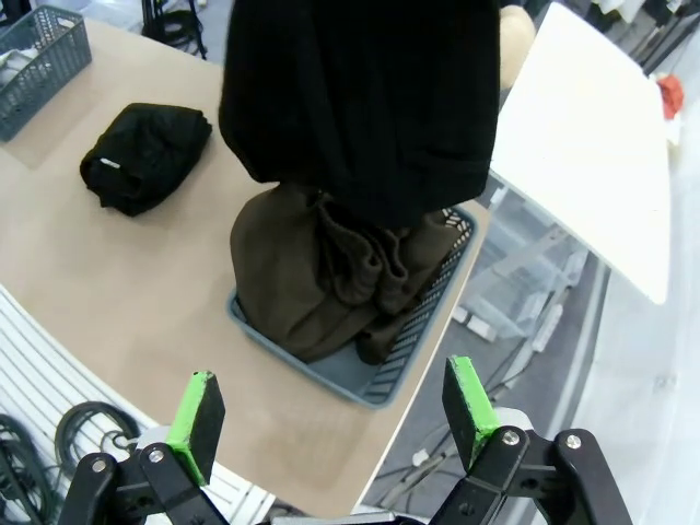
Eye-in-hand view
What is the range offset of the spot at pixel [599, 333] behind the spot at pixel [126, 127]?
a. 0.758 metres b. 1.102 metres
b
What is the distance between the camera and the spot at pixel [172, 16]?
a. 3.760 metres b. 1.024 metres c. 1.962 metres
c
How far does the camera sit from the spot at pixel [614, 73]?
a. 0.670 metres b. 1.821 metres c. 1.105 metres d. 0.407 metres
c
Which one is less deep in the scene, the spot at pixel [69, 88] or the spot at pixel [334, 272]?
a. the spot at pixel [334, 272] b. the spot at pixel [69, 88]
a
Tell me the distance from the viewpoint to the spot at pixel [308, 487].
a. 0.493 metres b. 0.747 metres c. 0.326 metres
a
